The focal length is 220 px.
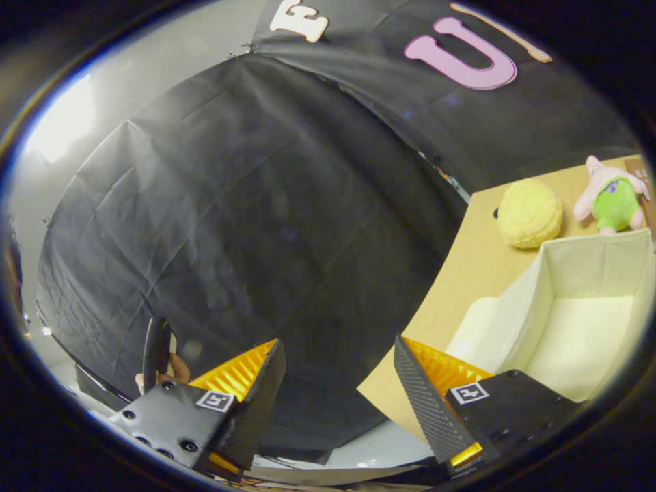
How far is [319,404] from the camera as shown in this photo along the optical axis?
55.7cm

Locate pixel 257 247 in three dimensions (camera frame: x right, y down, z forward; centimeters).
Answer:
(-18.1, 0.2, 56.2)

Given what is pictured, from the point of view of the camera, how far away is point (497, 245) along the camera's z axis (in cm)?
44.7

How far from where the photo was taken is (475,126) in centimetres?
49.9

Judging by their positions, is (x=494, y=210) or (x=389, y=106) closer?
(x=494, y=210)

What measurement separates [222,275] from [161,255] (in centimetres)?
19.7

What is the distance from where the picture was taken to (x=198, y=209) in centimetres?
52.8

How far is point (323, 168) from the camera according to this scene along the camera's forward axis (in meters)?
0.623

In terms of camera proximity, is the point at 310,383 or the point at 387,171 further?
the point at 387,171

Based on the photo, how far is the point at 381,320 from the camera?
626 millimetres

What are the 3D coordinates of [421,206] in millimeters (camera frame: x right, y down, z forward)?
(312, -155, 700)

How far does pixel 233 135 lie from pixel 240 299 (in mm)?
549

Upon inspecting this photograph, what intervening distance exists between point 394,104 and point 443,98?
19.4cm

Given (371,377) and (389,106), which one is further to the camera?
(389,106)

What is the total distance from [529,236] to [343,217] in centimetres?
47.8

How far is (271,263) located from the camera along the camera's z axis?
0.567m

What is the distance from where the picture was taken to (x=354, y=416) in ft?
1.903

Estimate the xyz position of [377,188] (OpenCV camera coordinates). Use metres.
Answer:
(0.152, -0.207, 0.666)

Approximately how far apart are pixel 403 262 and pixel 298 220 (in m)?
0.346

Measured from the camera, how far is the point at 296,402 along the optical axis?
0.542 meters

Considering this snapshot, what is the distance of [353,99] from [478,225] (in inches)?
26.85
